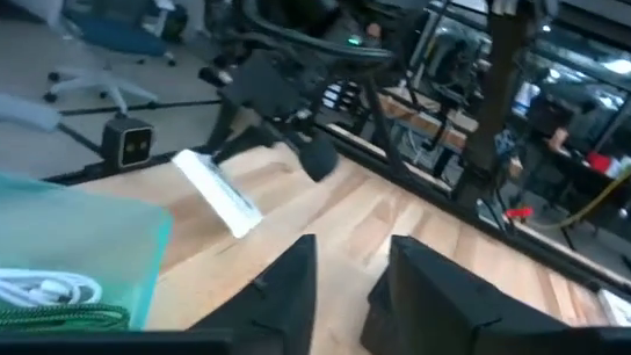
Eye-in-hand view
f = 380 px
Q1. Because of the box near 33,225, which side of the frame is the risky lane, left or right?
A1. left

Q2. For the box near 33,225 to come late in a sideways sweep across the picture, which side should the sweep start on, left or right?
A2. right

